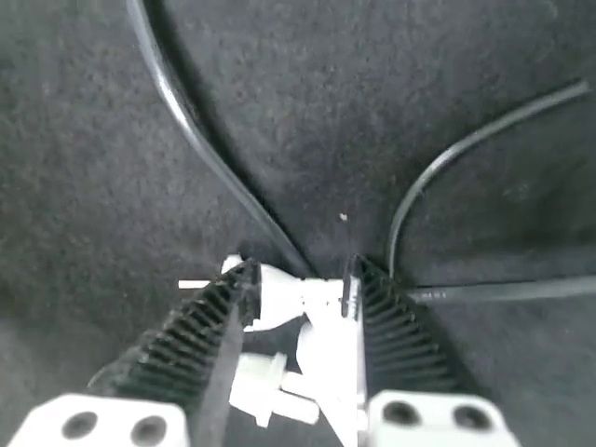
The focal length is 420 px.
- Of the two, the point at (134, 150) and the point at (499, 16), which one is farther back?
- The point at (134, 150)
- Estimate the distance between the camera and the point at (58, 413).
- 7.4 cm
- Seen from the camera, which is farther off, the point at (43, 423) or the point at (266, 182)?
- The point at (266, 182)
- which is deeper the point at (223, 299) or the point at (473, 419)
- The point at (223, 299)
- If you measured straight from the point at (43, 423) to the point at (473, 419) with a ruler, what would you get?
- 7.4 cm
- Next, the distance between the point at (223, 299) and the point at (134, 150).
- 5.0 cm
